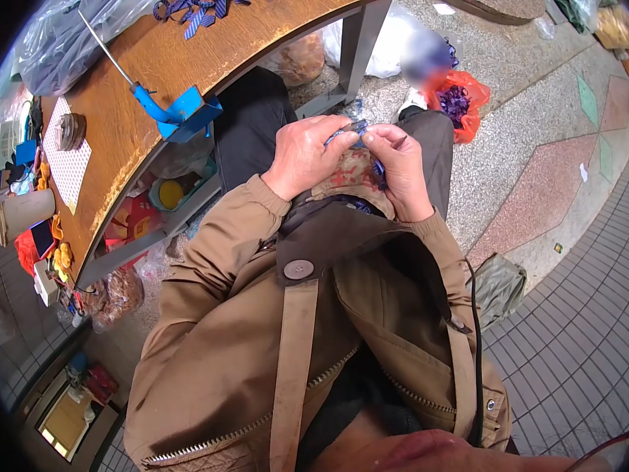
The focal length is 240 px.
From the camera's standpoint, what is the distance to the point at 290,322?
168mm

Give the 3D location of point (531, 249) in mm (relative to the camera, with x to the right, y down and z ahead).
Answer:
(1164, 75, 904)

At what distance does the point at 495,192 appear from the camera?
0.862 metres

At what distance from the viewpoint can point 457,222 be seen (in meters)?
0.925

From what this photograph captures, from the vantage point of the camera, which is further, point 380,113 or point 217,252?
point 380,113

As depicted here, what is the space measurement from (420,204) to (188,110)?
1.006 ft

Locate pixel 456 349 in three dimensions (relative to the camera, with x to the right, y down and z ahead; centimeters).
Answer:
(11.9, 9.7, 16.2)

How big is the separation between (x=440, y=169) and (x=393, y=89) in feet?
1.921

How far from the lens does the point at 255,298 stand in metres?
0.188

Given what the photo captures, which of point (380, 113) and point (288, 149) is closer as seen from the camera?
point (288, 149)

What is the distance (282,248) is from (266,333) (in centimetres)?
9.0

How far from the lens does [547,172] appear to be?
0.768 meters

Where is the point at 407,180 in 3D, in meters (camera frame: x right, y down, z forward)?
(0.117, -0.070, 0.282)

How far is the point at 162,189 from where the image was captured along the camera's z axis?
78.6 centimetres

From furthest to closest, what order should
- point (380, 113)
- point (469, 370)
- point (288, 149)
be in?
point (380, 113) > point (288, 149) > point (469, 370)

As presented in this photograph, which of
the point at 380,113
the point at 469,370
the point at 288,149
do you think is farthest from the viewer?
the point at 380,113

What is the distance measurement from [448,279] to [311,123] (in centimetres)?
29.2

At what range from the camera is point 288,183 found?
0.290m

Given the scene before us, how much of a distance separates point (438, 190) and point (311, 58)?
2.302ft

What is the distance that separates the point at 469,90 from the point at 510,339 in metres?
1.251

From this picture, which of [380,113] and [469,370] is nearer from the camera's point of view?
[469,370]

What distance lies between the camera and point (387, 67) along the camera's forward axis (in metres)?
0.681

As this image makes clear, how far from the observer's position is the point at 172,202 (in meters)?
0.793
